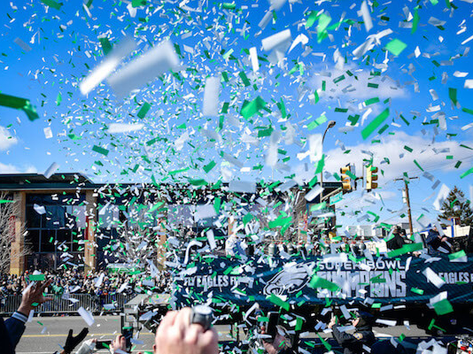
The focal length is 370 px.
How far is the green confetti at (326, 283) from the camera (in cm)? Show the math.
Edge pixels: (310, 278), (339, 290)
Real size ≈ 32.3 cm
Apparent size = √((339 − 310)² + (290 − 278)²) = 31 px
Distance from the camera = focal length × real size / apparent size = 370 × 32.3 / 31 = 385.5 cm
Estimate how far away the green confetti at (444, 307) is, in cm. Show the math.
Edge pixels: (435, 311), (451, 305)
Real size ≈ 18.5 cm
Apparent size = √((451 − 435)² + (311 − 305)²) = 17 px
Distance from the camera = focal length × real size / apparent size = 370 × 18.5 / 17 = 402.6 cm
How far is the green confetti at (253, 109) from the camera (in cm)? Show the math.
Edge pixels: (240, 113), (263, 99)
Real size ≈ 23.1 cm
Apparent size = √((263 − 240)² + (113 − 99)²) = 27 px
Distance from the camera = focal length × real size / apparent size = 370 × 23.1 / 27 = 316.6 cm
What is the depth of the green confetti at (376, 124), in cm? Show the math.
Edge pixels: (361, 136), (389, 110)
Real size ≈ 32.0 cm
Apparent size = √((389 − 361)² + (136 − 110)²) = 38 px
Distance from the camera = focal length × real size / apparent size = 370 × 32.0 / 38 = 311.6 cm
